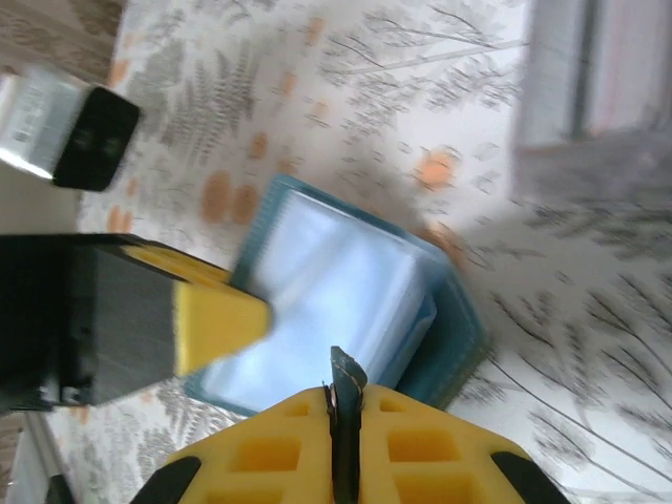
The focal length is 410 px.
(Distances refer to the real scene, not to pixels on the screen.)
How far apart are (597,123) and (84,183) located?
194mm

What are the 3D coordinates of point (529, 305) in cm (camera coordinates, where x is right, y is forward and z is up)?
(6.6, 14.2, -1.9)

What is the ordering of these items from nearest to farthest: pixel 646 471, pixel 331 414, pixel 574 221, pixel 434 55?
pixel 331 414 → pixel 646 471 → pixel 574 221 → pixel 434 55

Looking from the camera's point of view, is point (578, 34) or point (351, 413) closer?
point (351, 413)

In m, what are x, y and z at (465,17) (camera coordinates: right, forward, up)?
(0.055, 0.175, 0.101)

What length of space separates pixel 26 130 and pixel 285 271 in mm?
108

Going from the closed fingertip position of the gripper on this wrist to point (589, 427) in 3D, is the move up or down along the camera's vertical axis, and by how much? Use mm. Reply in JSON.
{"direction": "down", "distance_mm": 19}

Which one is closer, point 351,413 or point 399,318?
point 351,413

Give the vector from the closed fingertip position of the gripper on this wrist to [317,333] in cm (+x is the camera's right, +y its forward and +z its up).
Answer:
(-1.0, 6.7, 0.4)

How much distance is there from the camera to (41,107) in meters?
0.15

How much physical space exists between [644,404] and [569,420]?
2.1cm

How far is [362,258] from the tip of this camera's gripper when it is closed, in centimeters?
6.9

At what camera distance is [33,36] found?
0.53m

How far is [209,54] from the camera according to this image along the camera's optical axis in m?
0.34

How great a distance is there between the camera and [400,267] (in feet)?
0.49

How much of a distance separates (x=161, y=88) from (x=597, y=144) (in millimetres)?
402

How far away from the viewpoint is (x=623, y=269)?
0.12 m

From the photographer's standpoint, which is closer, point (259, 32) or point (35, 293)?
point (35, 293)

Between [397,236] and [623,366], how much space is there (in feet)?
0.27

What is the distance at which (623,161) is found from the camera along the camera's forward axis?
0.13 m

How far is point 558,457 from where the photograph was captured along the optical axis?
12.9 cm

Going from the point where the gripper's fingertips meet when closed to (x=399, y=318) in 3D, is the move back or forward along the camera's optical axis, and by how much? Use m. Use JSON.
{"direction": "forward", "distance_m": 0.055}

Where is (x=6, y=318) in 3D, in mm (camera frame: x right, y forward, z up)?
(-111, 135, -22)

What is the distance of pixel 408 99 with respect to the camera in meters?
0.19

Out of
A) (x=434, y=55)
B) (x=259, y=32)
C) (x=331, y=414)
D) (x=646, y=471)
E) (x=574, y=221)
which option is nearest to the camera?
(x=331, y=414)

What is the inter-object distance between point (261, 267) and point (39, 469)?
0.55 m

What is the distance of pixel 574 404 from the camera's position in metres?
0.13
